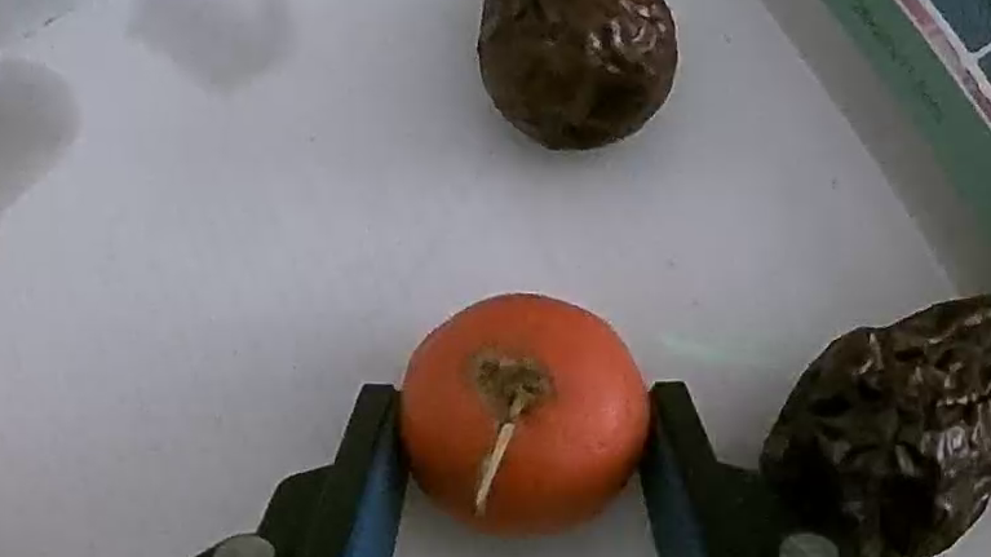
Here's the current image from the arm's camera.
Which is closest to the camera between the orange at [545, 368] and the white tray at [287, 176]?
The orange is in front.
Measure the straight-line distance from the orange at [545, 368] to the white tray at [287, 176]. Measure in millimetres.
I get 71 millimetres.
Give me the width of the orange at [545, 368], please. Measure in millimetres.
Close to 34 millimetres.
